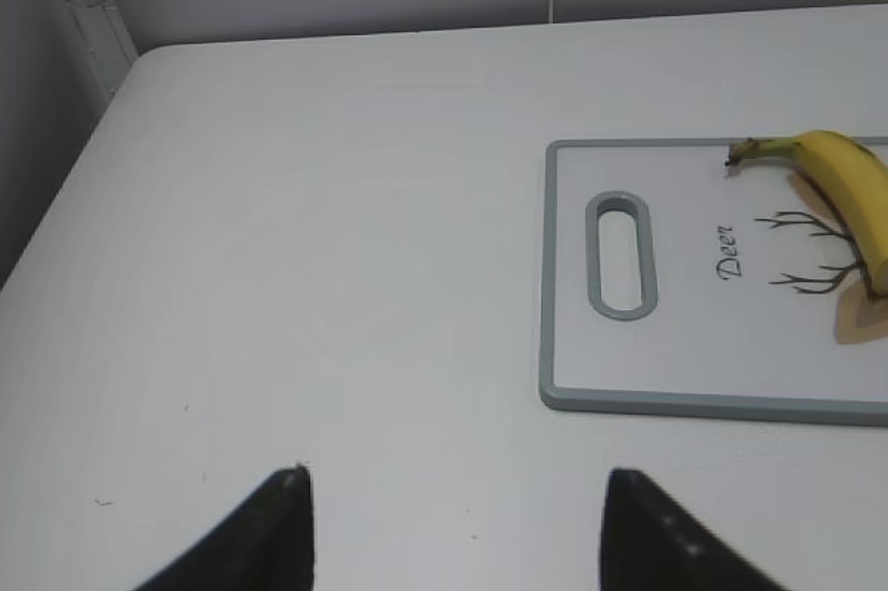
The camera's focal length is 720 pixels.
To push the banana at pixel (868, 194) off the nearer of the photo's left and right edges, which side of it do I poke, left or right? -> left
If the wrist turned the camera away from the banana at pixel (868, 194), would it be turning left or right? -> left
